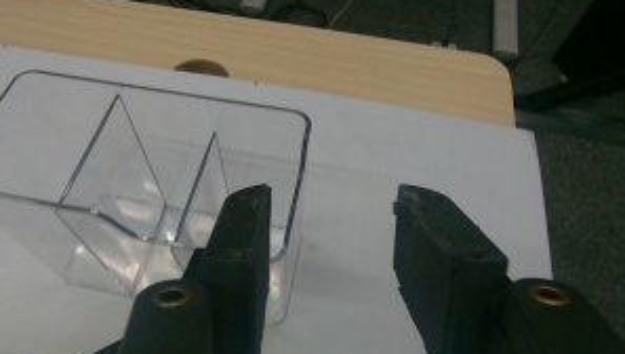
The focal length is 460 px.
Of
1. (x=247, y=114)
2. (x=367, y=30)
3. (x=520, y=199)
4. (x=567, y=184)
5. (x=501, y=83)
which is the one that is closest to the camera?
(x=247, y=114)

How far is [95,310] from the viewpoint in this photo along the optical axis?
0.24 m

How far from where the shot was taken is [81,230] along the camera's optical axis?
6.84 inches

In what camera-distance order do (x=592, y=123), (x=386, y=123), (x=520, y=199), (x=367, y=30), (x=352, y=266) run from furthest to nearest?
(x=367, y=30)
(x=592, y=123)
(x=386, y=123)
(x=520, y=199)
(x=352, y=266)

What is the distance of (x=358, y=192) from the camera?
0.946 feet

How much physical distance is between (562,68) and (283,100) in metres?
1.12

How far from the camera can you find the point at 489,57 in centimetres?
40.1

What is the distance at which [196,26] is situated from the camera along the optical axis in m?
0.41

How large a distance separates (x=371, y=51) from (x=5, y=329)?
1.079ft

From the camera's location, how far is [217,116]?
198 mm

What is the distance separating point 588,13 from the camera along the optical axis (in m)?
1.10

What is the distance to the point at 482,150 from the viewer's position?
31.3 centimetres

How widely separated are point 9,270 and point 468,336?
0.26 metres

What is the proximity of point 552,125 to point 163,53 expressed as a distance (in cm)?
107.4

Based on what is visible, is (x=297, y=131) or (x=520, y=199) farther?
(x=520, y=199)

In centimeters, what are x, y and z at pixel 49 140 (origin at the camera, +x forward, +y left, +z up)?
(21.0, 12.4, 1.7)

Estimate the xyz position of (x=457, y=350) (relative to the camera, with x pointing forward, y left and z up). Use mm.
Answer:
(76, -24, -29)

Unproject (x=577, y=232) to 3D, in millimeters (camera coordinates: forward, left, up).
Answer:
(1018, -580, -123)

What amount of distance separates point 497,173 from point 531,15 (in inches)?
53.41

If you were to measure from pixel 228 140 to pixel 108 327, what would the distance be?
0.394 feet

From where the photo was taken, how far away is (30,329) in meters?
0.23

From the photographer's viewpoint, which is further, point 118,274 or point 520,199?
point 520,199

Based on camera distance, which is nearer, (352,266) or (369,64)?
(352,266)
